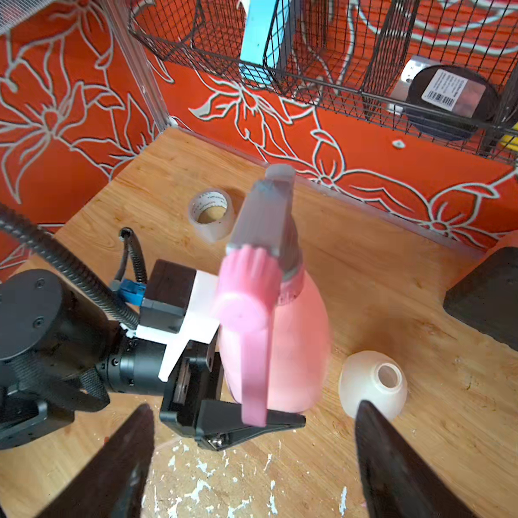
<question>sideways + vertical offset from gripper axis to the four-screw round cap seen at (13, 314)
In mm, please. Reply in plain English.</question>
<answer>The in-plane displacement from the gripper axis to the four-screw round cap seen at (13, 314) amounts to 149 mm to the left and 22 mm down.</answer>
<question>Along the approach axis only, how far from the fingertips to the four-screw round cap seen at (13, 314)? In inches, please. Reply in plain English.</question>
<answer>For the fingertips to be even with the four-screw round cap seen at (13, 314), the arm must advance 3.1 in.</answer>
